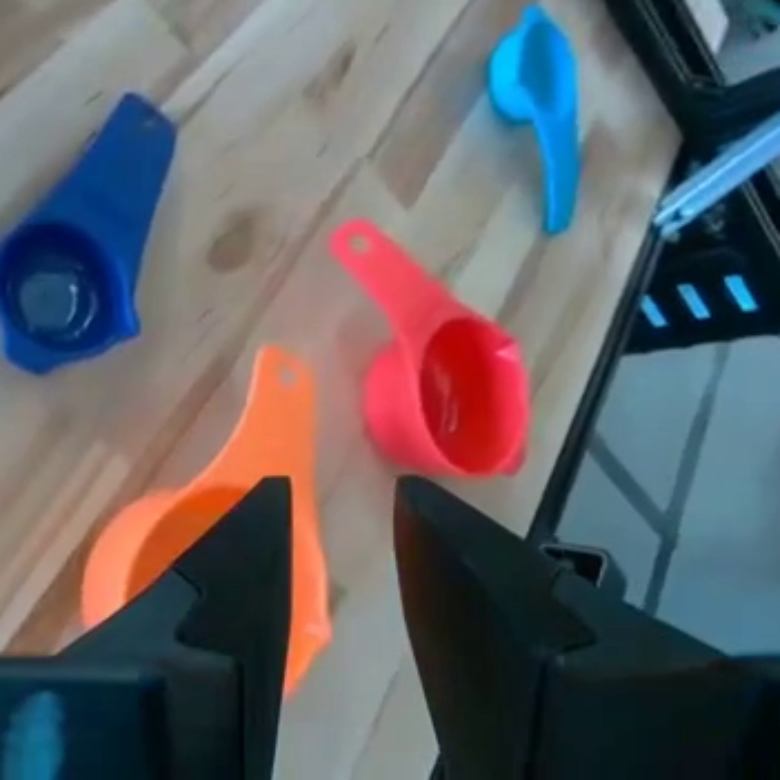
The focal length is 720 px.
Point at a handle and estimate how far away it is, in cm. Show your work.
Location: (410, 294)
Edges: (334, 231), (437, 326)
Size in the image = √((437 − 334)² + (326 − 231)²) = 140 px
True size ≈ 6.7 cm
Depth = focal length × true size ÷ size in the image = 720 × 6.7 ÷ 140 = 34.5 cm
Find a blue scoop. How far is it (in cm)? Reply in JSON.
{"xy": [65, 267], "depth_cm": 27.8}
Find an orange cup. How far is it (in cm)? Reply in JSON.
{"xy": [163, 523], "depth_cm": 24.6}
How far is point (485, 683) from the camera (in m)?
0.071
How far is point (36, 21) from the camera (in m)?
0.292
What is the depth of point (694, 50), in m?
0.585
